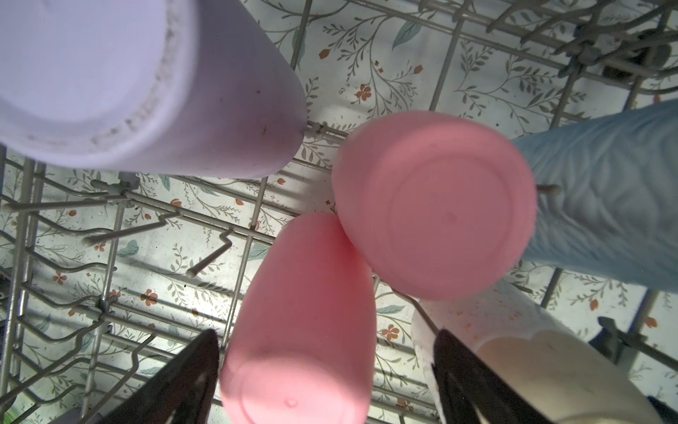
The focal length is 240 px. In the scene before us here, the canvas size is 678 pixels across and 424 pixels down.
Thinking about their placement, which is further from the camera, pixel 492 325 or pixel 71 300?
pixel 71 300

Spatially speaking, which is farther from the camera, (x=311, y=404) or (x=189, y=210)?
(x=189, y=210)

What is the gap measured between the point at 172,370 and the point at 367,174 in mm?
81

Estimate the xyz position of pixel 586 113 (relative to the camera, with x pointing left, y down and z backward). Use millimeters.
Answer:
(-230, -77, -210)

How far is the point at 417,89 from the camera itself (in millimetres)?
212

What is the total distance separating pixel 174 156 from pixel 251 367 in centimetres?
7.3

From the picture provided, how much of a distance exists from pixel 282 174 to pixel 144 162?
0.524 feet

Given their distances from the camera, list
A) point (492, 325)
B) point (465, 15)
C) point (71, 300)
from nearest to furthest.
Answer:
point (492, 325)
point (465, 15)
point (71, 300)

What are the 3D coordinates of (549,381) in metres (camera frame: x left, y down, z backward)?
(-0.094, 0.068, -0.100)

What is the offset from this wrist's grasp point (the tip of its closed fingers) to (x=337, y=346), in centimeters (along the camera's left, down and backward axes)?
(-0.5, -0.2, 0.6)

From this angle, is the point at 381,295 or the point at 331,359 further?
the point at 381,295

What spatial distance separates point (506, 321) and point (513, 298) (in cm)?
2.4

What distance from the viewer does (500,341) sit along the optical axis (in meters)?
0.119

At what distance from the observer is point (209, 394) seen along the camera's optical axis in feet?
0.268

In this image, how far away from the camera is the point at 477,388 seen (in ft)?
0.233

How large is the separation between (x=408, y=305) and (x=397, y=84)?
0.194 meters

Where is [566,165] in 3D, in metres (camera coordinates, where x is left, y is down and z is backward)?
(-0.109, -0.017, -0.108)

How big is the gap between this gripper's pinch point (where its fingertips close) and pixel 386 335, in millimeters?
168

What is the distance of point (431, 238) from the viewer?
8.0 cm

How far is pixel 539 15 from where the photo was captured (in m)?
0.203

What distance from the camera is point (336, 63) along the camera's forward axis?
21.2 centimetres

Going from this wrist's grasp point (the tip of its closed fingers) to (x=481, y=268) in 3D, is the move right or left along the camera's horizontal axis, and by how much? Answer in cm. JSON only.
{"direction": "right", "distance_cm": 5.4}

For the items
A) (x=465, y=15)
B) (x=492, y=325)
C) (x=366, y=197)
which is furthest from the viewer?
(x=465, y=15)

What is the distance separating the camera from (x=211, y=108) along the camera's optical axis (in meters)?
0.063

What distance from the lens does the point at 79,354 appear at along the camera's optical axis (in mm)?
247

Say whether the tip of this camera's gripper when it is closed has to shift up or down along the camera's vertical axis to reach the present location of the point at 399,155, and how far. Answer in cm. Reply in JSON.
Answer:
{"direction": "up", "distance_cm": 6.6}

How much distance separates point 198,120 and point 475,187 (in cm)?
8.3
